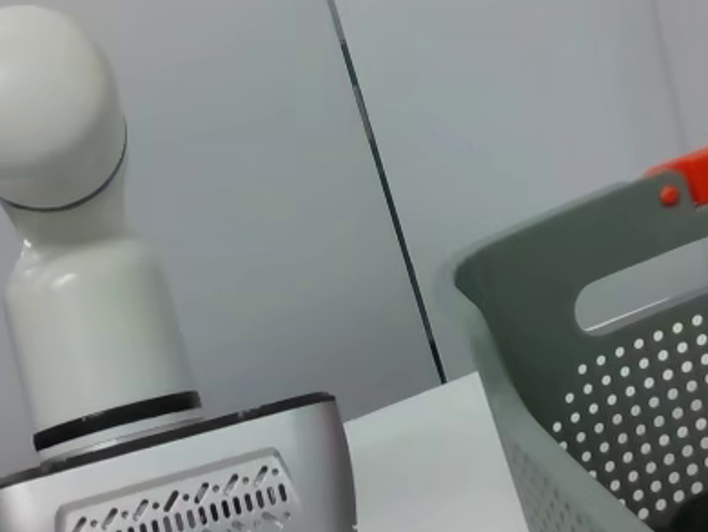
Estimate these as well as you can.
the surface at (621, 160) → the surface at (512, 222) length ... 9.5 cm
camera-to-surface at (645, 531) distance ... 32.6 cm
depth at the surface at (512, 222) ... 86.5 cm
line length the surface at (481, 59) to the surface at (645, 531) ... 54.4 cm
